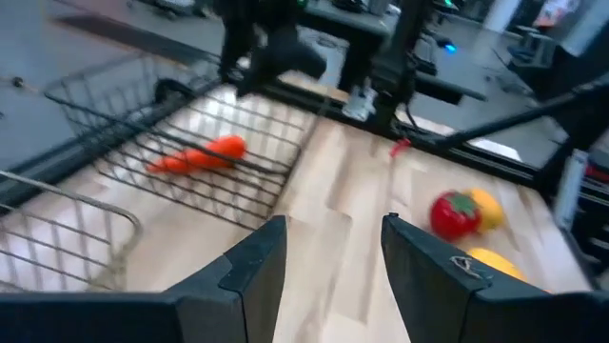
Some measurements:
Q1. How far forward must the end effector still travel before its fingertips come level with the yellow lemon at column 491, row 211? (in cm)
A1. Approximately 32.0 centimeters.

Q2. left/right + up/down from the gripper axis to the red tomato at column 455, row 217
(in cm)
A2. It's 19.7 centimeters right and 14.9 centimeters down in the gripper's frame.

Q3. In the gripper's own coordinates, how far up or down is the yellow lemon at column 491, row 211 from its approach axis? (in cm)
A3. The gripper should go 15.4 centimeters down.

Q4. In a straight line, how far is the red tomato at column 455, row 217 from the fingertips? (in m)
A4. Looks like 0.380 meters.

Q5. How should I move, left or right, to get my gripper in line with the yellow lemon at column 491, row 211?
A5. The answer is right.

